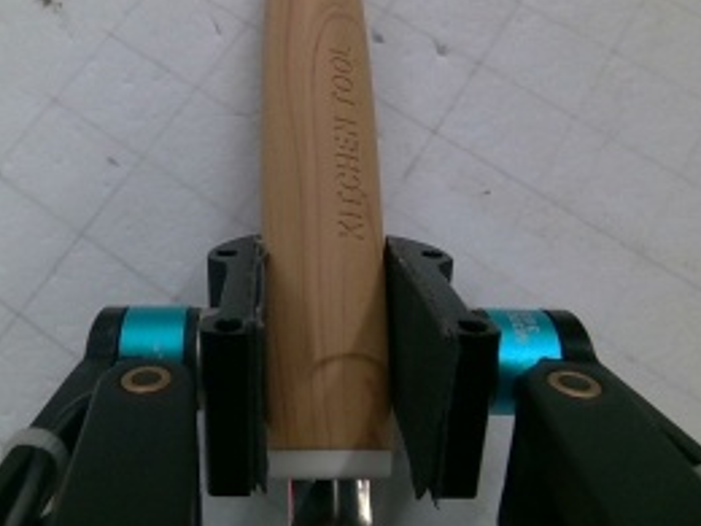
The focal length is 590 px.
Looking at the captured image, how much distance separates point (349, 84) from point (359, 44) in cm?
1.0

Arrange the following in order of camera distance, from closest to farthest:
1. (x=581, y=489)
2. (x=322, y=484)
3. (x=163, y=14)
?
(x=581, y=489) → (x=322, y=484) → (x=163, y=14)

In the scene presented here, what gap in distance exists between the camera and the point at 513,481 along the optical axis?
2.93 inches

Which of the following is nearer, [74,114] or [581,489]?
[581,489]

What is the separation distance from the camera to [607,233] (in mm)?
126

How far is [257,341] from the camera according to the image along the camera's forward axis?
0.071m

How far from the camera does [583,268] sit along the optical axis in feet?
0.403

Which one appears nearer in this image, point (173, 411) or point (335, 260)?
point (173, 411)

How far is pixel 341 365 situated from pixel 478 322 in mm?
21

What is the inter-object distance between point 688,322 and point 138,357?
0.343 feet

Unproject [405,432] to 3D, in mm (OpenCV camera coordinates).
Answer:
(8, 24, 85)

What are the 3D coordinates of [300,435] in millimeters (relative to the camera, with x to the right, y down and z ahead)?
(-7, 24, 82)

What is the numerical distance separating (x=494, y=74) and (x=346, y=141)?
5.5cm

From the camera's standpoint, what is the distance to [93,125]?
0.383ft

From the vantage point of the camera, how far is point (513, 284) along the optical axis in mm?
120

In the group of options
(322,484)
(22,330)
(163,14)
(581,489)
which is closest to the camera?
(581,489)

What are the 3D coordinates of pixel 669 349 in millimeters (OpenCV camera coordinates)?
(60, 16, 121)

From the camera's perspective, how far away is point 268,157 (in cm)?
9.2

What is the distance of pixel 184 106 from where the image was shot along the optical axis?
0.121m

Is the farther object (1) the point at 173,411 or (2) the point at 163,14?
(2) the point at 163,14

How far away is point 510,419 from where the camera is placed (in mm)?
98

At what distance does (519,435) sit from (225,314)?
38mm

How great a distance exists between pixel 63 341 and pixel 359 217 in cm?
6.2
